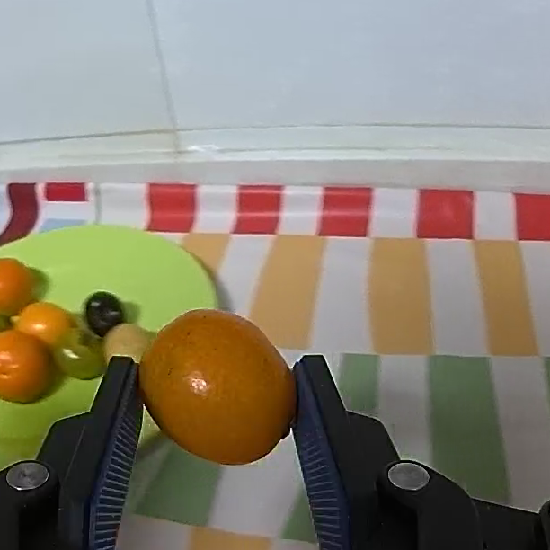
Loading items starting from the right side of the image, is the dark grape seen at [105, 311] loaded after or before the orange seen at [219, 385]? After.
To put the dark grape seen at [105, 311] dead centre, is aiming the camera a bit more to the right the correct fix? No.
